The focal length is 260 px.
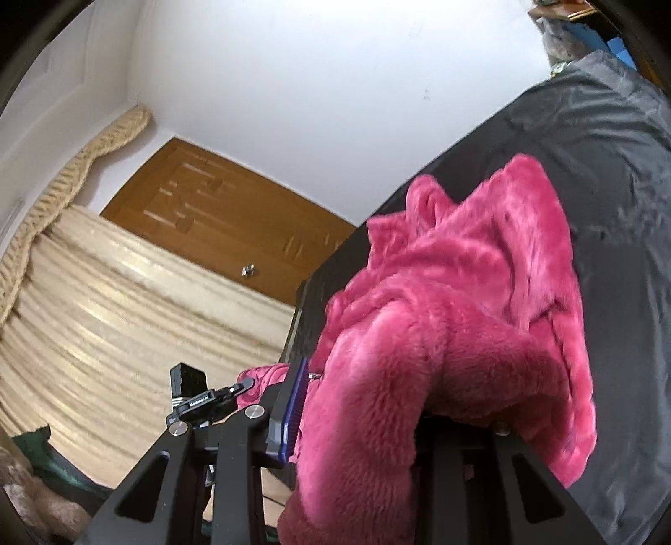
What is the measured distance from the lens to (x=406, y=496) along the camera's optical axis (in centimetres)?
5.6

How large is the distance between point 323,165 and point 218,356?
1.352 meters

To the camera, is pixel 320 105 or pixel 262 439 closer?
pixel 262 439

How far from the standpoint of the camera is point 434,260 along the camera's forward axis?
29.1cm

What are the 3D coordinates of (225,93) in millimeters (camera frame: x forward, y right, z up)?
(1174, -734, 1247)

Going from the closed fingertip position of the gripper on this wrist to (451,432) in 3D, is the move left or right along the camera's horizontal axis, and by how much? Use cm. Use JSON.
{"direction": "right", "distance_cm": 3.5}

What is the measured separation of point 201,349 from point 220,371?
155mm

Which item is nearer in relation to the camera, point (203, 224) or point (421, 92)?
point (421, 92)

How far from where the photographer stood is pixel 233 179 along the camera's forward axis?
63.22 inches

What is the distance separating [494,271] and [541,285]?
2.14 inches

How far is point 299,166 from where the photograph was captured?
1633mm

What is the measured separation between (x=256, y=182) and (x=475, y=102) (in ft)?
5.070

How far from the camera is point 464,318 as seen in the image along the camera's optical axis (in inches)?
2.78

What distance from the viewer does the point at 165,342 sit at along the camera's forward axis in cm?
107.8

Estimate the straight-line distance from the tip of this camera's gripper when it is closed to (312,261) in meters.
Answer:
1.633

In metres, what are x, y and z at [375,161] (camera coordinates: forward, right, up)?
(1.507, 0.226, 0.821)

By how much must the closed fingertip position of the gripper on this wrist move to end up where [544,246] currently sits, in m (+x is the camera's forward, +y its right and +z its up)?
(0.033, 0.167, 0.072)

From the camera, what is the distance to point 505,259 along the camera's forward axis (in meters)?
0.200

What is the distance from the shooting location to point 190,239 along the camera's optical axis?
51.87 inches

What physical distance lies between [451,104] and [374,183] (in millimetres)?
773

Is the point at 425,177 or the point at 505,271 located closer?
the point at 505,271

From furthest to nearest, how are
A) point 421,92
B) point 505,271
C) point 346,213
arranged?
point 346,213, point 421,92, point 505,271

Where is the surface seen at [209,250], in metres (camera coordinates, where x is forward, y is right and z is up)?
(1.362, -0.762, 0.224)

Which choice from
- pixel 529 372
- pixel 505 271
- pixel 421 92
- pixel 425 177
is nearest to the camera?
pixel 529 372

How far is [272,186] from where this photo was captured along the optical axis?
1.757 meters

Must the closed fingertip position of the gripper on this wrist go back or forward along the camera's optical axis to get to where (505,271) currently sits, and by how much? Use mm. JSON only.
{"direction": "forward", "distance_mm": 69}

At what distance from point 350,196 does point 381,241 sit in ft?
4.967
